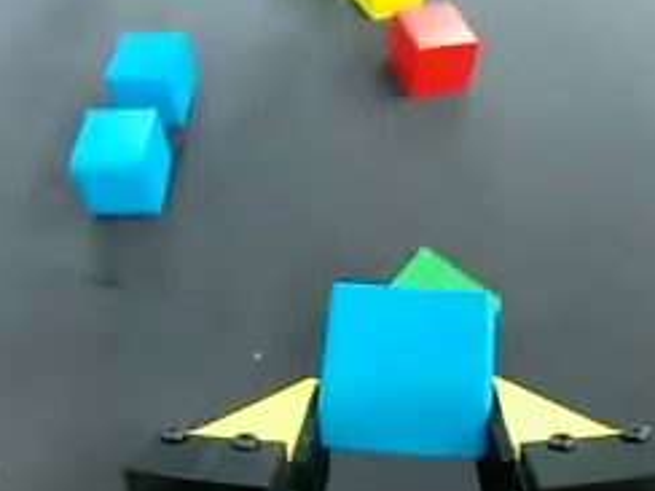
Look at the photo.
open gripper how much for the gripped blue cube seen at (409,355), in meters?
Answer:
0.030 m
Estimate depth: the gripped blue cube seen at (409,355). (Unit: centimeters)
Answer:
9.6 cm
